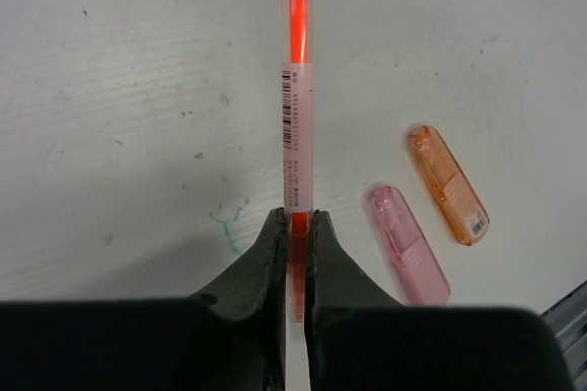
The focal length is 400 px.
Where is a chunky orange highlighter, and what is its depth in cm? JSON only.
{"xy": [449, 186], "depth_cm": 24.0}
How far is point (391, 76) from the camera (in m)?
0.23
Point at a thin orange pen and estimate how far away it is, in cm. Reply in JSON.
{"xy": [296, 1], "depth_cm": 10.9}
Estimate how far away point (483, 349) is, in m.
0.03
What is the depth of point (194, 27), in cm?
18.0
